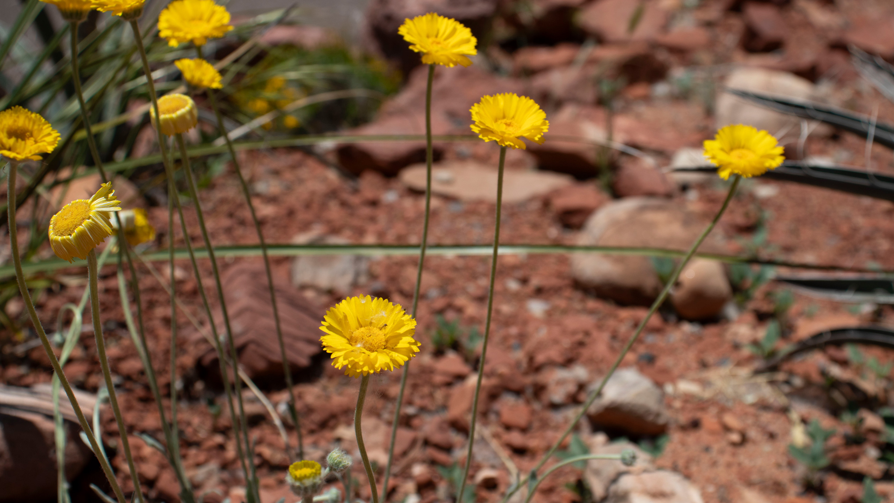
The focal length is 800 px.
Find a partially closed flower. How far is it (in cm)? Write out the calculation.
Position in the image: (82, 224)
Opposite edges: (56, 253), (114, 191)
Size in the image = sqrt((114 - 56)^2 + (253 - 191)^2) = 85 px
Physical size: about 3.4 cm
Distance = focal length * physical size / size in the image = 800 * 3.4 / 85 = 32.0 cm
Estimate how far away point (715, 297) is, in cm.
81.6
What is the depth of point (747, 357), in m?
0.779
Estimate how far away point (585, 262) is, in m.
0.860
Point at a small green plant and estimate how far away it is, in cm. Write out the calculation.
Position in the image: (813, 450)
Opposite edges: (808, 481), (818, 420)
Size in the image = sqrt((818 - 808)^2 + (481 - 420)^2) = 62 px
Physical size: about 4.8 cm
Distance = focal length * physical size / size in the image = 800 * 4.8 / 62 = 61.9 cm
